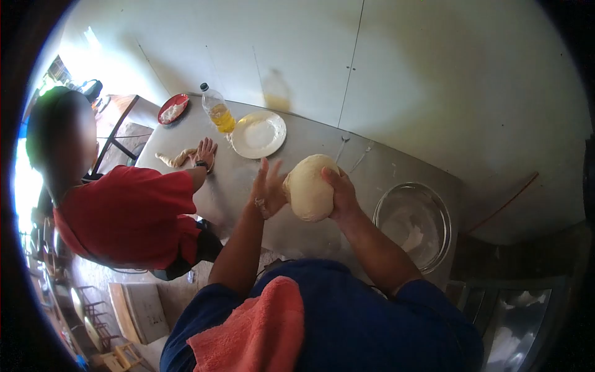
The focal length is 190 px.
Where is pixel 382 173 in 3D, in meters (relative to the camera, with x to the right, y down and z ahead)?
(0.330, -0.042, 0.797)

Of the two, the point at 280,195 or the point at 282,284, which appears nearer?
the point at 282,284

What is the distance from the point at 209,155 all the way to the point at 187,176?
33.2cm

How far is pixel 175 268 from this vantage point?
54.7 centimetres

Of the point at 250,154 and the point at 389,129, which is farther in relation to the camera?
the point at 250,154

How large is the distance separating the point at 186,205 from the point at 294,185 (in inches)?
13.49

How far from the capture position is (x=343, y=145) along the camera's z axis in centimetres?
82.6

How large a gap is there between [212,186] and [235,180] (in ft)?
0.413

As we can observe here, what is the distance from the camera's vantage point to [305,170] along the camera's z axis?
0.373 meters

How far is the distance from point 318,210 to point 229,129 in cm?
66.4

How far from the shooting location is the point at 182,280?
4.327 feet

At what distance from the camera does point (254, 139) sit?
827mm

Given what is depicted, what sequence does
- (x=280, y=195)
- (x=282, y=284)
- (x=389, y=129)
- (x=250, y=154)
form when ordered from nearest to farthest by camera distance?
(x=282, y=284), (x=280, y=195), (x=389, y=129), (x=250, y=154)

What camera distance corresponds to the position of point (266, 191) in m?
0.438

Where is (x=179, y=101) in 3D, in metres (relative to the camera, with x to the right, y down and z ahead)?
(-0.808, -0.517, 0.924)

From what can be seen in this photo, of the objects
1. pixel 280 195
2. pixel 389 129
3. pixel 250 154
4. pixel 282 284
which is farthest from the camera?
pixel 250 154

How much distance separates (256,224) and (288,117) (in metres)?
0.577

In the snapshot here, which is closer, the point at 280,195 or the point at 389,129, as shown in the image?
the point at 280,195

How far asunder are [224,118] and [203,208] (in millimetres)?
404

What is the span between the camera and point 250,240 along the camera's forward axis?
1.333 ft

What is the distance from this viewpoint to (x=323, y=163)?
36.8 centimetres

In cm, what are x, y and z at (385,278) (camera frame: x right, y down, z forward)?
(17.7, 21.7, 36.9)

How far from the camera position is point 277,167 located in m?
0.501
